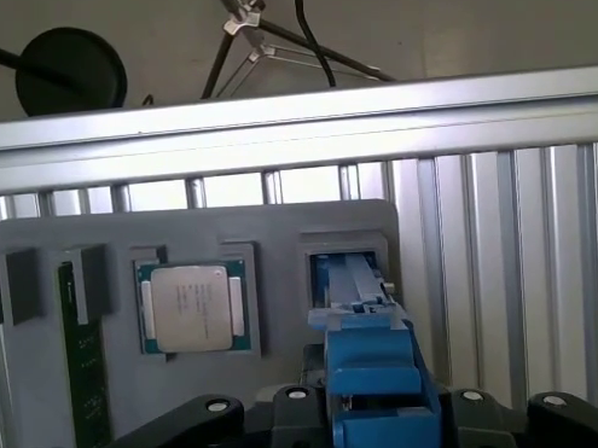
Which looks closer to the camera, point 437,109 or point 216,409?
point 216,409

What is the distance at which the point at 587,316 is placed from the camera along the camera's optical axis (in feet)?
0.781

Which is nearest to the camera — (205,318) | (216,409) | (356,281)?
(216,409)

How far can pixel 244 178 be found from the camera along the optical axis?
0.245 meters

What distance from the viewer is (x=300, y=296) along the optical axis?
0.241 m

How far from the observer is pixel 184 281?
0.757 feet

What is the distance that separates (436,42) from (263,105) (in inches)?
34.43

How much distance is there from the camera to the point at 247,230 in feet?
0.788

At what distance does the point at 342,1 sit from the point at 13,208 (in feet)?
2.980

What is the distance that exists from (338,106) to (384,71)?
83.0 cm

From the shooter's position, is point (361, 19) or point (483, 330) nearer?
point (483, 330)

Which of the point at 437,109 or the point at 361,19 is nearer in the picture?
the point at 437,109

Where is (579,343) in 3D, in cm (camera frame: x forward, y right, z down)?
(23.9, 14.7, 6.3)

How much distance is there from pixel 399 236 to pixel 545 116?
0.096 m

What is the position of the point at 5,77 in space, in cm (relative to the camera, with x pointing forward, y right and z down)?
(109.4, -66.4, -33.1)

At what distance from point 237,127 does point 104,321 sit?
122 millimetres

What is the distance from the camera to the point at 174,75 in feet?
3.461

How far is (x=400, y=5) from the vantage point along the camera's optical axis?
0.987 meters

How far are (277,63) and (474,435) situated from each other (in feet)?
3.244

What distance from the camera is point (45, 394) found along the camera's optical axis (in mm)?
258

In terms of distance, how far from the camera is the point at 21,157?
0.835ft

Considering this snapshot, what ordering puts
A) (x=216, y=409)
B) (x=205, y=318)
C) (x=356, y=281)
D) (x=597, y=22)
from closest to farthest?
(x=216, y=409), (x=356, y=281), (x=205, y=318), (x=597, y=22)

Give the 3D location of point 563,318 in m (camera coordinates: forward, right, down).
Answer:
(0.239, 0.138, 0.049)
